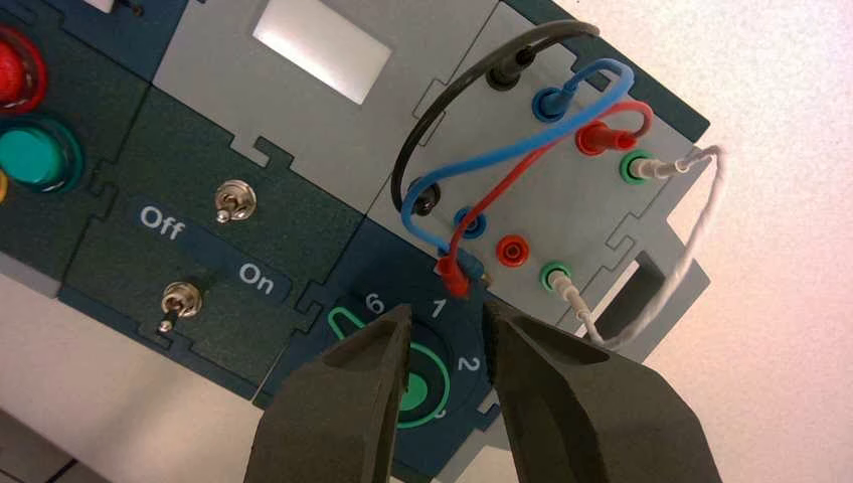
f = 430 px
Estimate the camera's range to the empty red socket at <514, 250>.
Approximately 18.4 cm.
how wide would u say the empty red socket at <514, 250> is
Approximately 1.5 cm.
